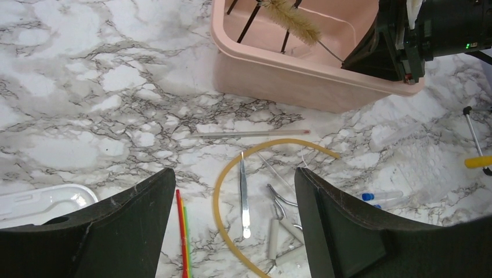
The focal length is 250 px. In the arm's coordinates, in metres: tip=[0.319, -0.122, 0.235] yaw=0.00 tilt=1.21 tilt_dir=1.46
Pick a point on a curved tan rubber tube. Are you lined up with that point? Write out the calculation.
Curved tan rubber tube: at (265, 145)
Spot straight below the gripper: (197, 203)
Error right in the picture ≈ 0.101 m
Error up in the picture ≈ 0.091 m
Picture right, in the arm's axes = (cos(yaw), sin(yaw)) = (cos(0.00), sin(0.00)) = (1.000, 0.000)
Picture up, in the arm's axes = (-sin(yaw), cos(yaw)) = (0.000, 1.000)
Move = error right × picture right + error up × picture up = 0.101 × (1.000, 0.000) + 0.091 × (0.000, 1.000) = (0.101, 0.091) m
New position = tip + move = (0.319, -0.122) + (0.101, 0.091) = (0.420, -0.031) m
Length of the move = √(0.101² + 0.091²) = 0.136 m
Lined up (within 0.02 m)? 0.136 ≥ 0.02, so no
